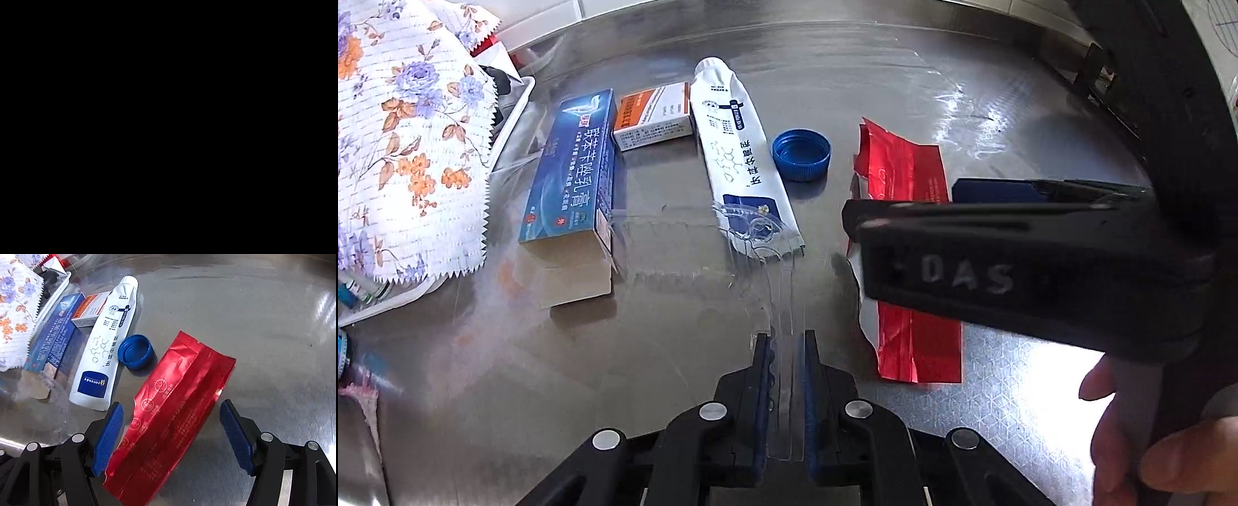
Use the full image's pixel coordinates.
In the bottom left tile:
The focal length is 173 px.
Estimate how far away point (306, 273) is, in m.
0.187
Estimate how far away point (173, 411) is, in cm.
11.9
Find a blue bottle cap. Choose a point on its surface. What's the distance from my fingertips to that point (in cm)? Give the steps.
Where the fingertips would meet: at (174, 406), depth ≈ 12.9 cm
Blue bottle cap: at (136, 351), depth ≈ 15.4 cm
Forward = object depth − fingertip depth = 15.4 − 12.9 = 2.5 cm
Right of the fingertips ≈ -3.4 cm
Down from the fingertips ≈ -4.4 cm
Distance = √(forward² + right² + down²) = √(2.5² + (-3.4)² + (-4.4)²) = 6.1 cm
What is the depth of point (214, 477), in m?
0.095
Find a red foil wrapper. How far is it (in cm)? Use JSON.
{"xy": [173, 421], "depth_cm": 11.6}
